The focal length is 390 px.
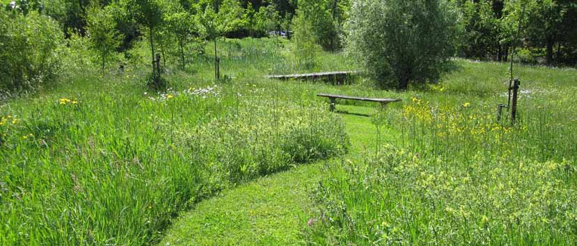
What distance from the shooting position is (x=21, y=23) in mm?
11883

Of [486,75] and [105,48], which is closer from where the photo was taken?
[105,48]

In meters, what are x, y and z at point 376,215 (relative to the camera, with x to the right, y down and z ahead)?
(0.88, 0.92, 3.91)

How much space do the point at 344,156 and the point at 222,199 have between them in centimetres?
255

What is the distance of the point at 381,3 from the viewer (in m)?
16.5

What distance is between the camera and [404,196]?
14.0 ft

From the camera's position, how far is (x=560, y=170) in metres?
5.11

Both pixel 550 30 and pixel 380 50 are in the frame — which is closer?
pixel 380 50

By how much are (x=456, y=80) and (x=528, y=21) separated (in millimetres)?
11034

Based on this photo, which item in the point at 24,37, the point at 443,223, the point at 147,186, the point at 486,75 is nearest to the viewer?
the point at 443,223

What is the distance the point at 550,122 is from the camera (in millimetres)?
7770

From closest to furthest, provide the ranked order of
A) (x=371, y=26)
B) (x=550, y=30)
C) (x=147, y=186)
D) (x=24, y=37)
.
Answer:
(x=147, y=186) < (x=24, y=37) < (x=371, y=26) < (x=550, y=30)

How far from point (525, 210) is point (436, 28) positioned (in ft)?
46.8

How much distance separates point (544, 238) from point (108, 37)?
56.7ft

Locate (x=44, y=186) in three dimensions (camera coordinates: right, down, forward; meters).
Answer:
(-2.69, 0.70, 4.33)

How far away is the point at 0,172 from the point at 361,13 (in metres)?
15.1

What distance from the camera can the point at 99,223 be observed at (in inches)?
145

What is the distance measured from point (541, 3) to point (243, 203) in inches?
1215

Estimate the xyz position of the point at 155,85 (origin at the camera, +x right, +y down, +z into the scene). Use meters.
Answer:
(-4.04, -1.15, 11.95)

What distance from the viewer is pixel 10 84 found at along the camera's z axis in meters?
11.3

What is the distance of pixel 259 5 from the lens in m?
62.3

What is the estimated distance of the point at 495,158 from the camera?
18.2 feet

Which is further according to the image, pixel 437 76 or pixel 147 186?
pixel 437 76
